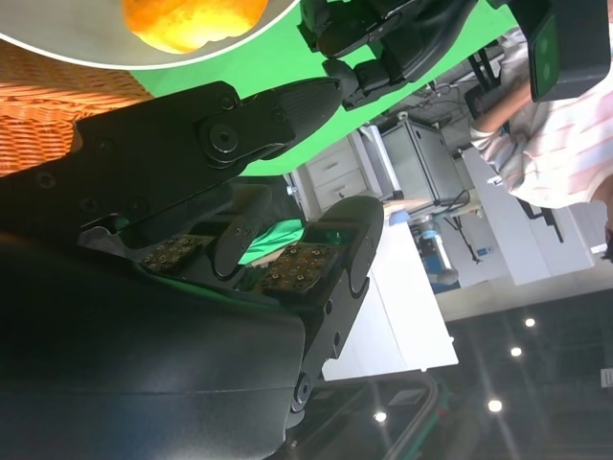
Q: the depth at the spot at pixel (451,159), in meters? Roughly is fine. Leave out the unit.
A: 2.87
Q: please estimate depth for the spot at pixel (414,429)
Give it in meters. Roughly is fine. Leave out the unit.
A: 3.66
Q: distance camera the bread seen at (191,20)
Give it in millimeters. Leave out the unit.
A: 198
